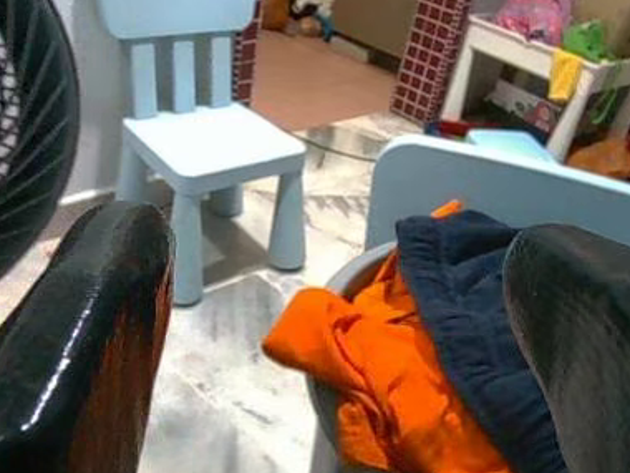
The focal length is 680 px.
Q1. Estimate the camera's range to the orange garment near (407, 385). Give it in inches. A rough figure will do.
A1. 15 in

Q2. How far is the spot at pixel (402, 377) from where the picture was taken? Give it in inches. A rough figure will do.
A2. 15 in

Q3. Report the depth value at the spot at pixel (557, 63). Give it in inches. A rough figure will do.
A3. 78 in

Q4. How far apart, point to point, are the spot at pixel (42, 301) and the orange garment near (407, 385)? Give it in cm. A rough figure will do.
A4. 34 cm

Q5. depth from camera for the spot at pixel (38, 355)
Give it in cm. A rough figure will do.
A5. 6 cm

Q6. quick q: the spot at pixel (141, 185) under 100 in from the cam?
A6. yes

